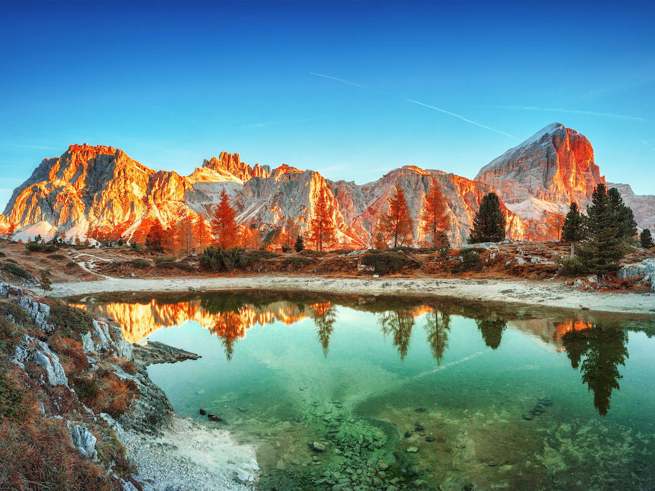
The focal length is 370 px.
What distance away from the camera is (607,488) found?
729 centimetres

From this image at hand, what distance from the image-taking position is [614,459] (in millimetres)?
8248

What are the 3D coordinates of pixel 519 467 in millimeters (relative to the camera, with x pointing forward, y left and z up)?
(7975, -4028, -4698)

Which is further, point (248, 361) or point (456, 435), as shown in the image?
point (248, 361)

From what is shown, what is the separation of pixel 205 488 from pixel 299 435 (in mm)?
3064

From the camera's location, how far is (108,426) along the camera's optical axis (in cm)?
739

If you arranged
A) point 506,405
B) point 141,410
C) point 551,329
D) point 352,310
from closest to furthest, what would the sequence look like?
point 141,410 < point 506,405 < point 551,329 < point 352,310

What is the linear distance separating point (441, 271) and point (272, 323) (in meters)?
23.0

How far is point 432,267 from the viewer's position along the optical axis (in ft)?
134

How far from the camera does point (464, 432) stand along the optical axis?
9462mm

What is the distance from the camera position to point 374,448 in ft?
29.0

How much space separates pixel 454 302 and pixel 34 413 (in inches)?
1033

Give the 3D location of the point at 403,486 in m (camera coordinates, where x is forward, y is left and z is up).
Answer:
(7.40, -1.49, -4.81)

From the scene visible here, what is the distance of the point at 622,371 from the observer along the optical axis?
533 inches

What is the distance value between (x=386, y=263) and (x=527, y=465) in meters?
34.7

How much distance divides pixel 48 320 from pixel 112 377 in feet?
9.32

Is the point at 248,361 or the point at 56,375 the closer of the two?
the point at 56,375

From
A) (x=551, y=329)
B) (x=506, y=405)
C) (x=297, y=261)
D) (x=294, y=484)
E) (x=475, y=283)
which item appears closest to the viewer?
(x=294, y=484)

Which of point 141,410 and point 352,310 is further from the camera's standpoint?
point 352,310

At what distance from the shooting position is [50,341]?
31.1 feet

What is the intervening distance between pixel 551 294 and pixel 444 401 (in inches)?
772

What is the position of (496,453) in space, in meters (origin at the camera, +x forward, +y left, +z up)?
(8.52, -3.80, -4.72)

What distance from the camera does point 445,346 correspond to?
17.2 meters
